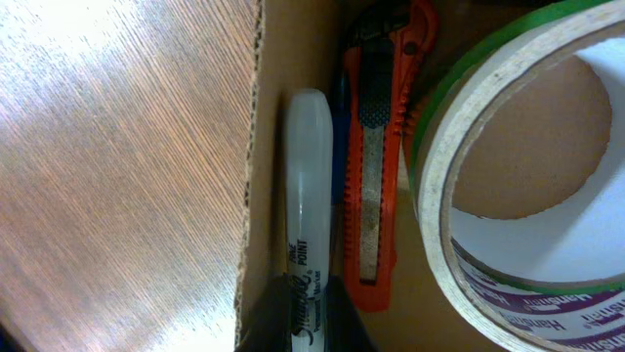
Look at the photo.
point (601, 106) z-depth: 0.128 meters
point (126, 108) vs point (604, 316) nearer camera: point (604, 316)
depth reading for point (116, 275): 0.212 meters
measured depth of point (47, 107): 0.184 meters
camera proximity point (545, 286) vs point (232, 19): point (545, 286)
